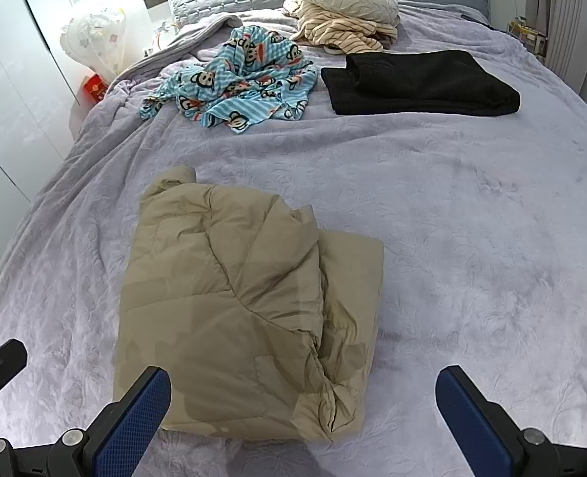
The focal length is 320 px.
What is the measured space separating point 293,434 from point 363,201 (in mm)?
337

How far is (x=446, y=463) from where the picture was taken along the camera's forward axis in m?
0.231

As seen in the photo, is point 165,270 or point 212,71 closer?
point 165,270

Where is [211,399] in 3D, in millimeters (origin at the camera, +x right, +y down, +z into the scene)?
(-74, 141, 249)

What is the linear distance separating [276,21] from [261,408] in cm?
132.8

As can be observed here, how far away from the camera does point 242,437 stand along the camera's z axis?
9.87 inches

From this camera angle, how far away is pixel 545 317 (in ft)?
1.002

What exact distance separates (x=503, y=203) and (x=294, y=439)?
0.453 meters

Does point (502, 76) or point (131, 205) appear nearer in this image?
point (131, 205)

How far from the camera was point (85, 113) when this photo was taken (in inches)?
71.56

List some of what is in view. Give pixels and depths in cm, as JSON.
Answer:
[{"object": "beige striped cloth", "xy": [342, 38], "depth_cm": 80.4}, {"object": "blue striped cartoon-print garment", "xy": [239, 84], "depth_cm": 69.6}, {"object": "black folded garment", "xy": [421, 84], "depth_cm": 61.6}]

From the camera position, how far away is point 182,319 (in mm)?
275

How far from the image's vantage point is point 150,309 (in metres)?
0.289

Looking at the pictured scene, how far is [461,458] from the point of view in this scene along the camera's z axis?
23.1 centimetres

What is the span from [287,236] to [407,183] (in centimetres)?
28.2

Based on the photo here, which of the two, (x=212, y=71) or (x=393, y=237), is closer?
(x=393, y=237)

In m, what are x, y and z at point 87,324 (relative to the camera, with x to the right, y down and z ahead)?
(-0.324, 0.123, 0.405)

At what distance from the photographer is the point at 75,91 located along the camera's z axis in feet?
5.336
